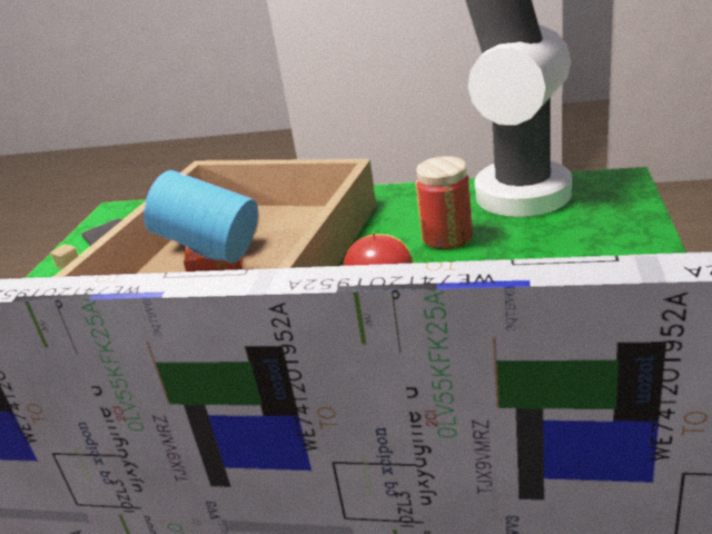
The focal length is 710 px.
Q: Report the depth value at the cube at (63,256). Round it.
A: 1.03 m
Q: Let me know the depth of the jar at (444,203). Round it.
A: 0.90 m
Q: how far away is the mug at (200,216) from the camera in this shot
Round it.
A: 0.84 m
